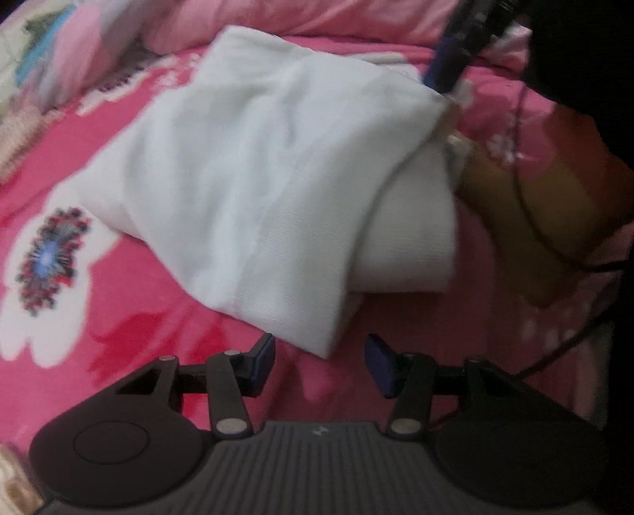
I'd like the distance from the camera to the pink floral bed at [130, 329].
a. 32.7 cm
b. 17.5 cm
b.
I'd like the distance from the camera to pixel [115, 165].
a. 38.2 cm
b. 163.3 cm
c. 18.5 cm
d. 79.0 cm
c.
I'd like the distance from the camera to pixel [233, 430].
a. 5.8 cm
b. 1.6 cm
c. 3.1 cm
a.
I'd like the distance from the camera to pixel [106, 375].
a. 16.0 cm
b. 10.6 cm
a.
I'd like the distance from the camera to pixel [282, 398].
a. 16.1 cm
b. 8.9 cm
a.
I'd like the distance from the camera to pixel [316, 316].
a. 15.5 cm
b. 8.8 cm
a.
